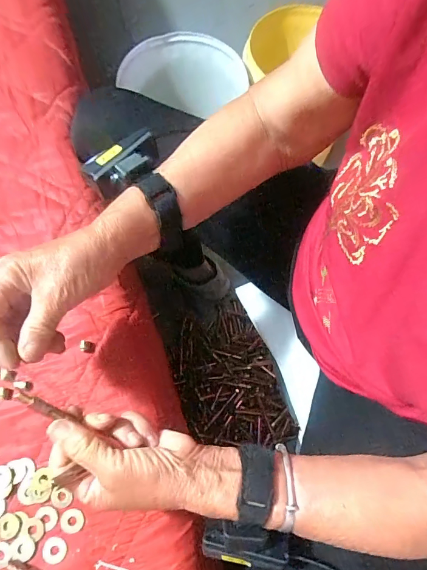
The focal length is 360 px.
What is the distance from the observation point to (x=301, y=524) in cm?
25.4

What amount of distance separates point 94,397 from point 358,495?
0.867ft

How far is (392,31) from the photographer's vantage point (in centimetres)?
22.9

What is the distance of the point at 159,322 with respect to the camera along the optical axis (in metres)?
0.79

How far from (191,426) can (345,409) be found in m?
0.37

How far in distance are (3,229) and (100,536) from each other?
1.156 ft

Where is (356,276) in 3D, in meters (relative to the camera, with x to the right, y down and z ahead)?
(0.124, -0.005, 0.308)

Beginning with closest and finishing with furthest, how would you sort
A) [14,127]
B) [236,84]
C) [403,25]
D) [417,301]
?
1. [403,25]
2. [417,301]
3. [14,127]
4. [236,84]

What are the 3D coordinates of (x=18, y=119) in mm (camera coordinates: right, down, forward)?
(-246, -205, 493)

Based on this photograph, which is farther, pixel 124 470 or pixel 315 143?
pixel 315 143

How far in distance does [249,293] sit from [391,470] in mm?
320

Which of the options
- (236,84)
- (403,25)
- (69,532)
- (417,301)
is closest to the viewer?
(403,25)

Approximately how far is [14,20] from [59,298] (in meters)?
0.50

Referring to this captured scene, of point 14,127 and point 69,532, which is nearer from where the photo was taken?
point 69,532

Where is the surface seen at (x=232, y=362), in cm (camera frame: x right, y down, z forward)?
(4.2, 16.7, 73.6)

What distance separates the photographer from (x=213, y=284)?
81.1 cm

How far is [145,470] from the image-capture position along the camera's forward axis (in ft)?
0.82

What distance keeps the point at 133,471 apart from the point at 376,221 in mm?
258

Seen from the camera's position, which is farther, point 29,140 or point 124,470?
point 29,140

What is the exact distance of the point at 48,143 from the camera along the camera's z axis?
47.8 centimetres

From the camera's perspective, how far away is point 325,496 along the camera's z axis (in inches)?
10.07

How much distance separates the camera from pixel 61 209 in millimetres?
448

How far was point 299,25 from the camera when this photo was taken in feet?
2.75
